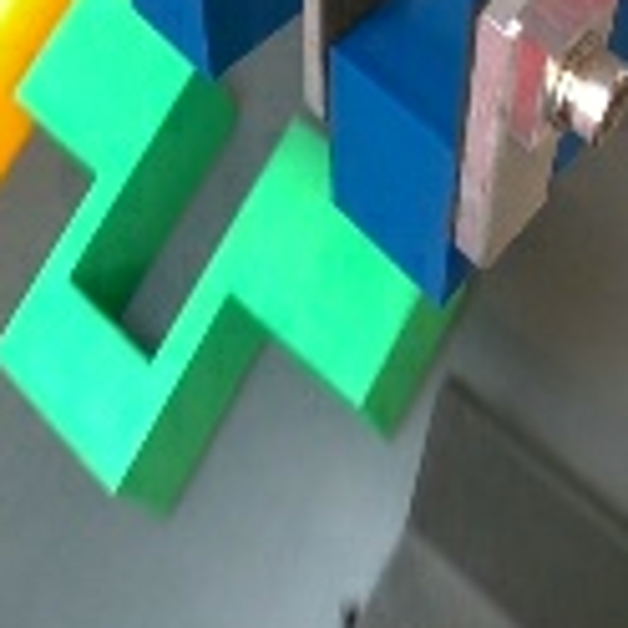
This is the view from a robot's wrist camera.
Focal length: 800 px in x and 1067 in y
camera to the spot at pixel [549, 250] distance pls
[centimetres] 24.2
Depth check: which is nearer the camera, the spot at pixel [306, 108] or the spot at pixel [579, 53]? spot at pixel [579, 53]
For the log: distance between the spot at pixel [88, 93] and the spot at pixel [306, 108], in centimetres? 7.5
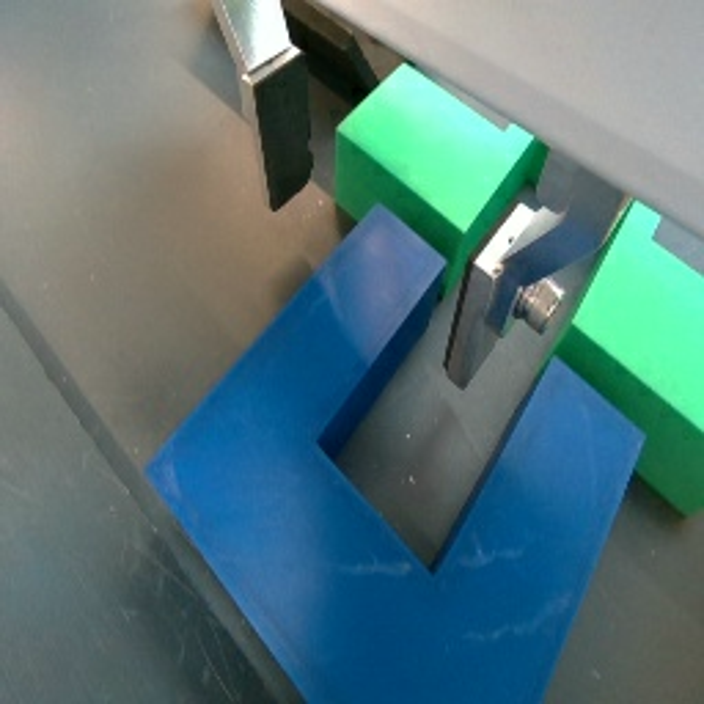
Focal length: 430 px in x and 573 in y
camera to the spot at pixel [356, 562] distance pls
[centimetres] 10.5
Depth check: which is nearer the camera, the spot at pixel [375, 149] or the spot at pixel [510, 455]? spot at pixel [510, 455]
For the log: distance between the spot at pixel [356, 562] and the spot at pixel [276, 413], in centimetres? 3.7
